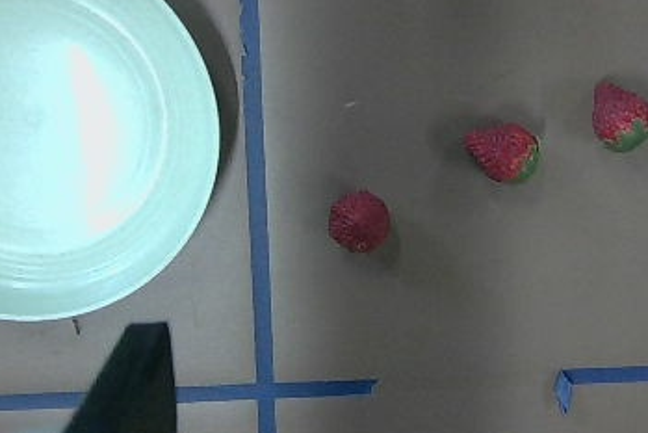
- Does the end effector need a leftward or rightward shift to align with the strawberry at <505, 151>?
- Right.
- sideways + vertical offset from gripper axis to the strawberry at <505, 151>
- 51 mm to the right and 29 mm down.
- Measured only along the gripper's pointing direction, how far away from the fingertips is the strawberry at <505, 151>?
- 279 mm.
